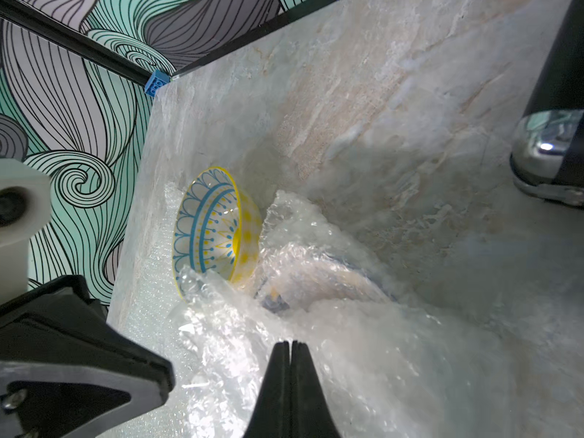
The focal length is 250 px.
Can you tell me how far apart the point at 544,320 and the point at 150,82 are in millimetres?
715

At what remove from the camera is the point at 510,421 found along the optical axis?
12.0 cm

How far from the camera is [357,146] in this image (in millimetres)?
197

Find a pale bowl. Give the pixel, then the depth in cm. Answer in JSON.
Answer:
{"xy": [211, 227], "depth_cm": 27.4}

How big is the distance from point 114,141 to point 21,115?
15.2cm

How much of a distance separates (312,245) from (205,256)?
0.170 m

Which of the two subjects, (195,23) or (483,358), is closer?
(483,358)

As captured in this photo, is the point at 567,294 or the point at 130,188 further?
the point at 130,188

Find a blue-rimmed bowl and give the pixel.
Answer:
[309,281]

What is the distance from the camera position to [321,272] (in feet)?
0.446

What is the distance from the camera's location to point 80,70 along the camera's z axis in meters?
0.504

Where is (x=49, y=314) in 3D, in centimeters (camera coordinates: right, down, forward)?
(-12.4, 4.5, 12.2)

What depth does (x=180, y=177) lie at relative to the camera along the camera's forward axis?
1.322ft

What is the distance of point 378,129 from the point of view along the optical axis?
0.618 ft

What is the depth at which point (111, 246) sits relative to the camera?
23.95 inches

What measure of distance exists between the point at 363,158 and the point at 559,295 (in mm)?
127

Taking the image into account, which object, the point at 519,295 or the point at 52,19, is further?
the point at 52,19

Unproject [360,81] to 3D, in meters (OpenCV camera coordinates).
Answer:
(0.057, -0.107, 0.206)

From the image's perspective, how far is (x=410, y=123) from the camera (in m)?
0.174
